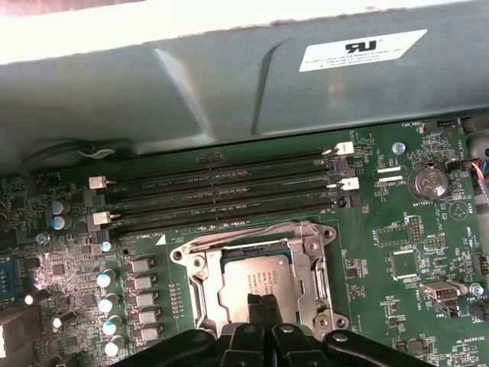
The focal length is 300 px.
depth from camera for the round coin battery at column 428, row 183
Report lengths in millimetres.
approximately 184 mm
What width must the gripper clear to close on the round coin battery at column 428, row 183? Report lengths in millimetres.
approximately 23 mm
